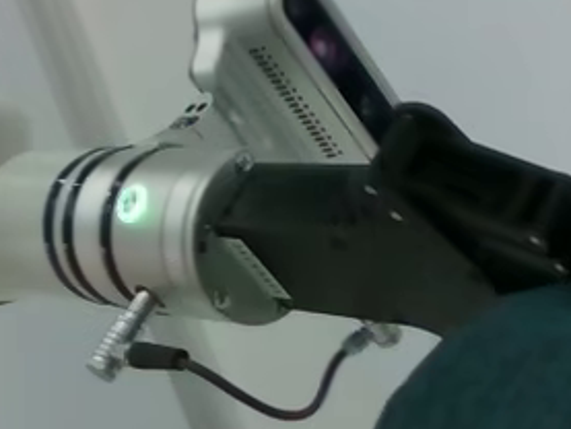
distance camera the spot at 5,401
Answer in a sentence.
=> In this image, the depth of the spot at 5,401 is roughly 132.3 cm.
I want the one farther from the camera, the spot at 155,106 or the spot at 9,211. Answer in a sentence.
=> Measured from the camera, the farther of the spot at 155,106 and the spot at 9,211 is the spot at 155,106.
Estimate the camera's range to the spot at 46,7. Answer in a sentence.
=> From the lens, the spot at 46,7 is about 133.7 cm away.
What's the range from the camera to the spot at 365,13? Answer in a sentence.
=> The image puts the spot at 365,13 at a depth of 86.1 cm.
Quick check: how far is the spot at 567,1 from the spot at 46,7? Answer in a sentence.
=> Measured point to point, the spot at 567,1 and the spot at 46,7 are 76.2 cm apart.
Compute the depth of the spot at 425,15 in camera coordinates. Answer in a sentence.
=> The spot at 425,15 sits 80.9 cm from the camera.
